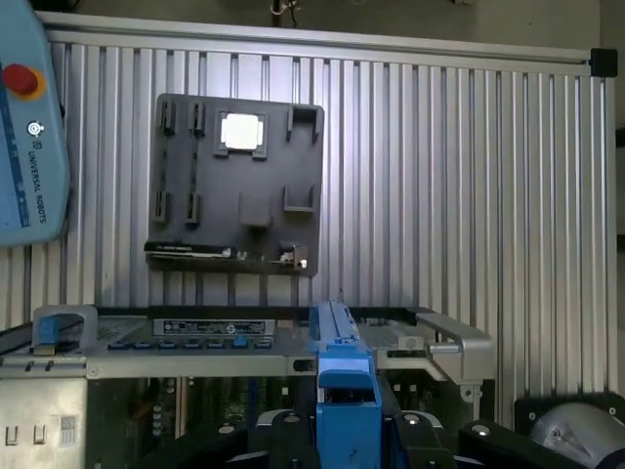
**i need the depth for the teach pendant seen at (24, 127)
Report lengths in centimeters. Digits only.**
41.8

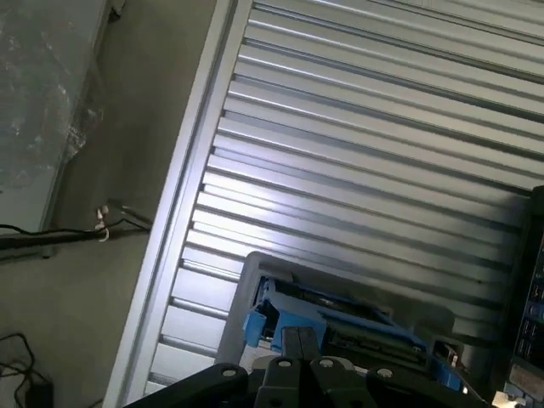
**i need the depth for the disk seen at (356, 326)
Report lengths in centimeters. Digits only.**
20.4

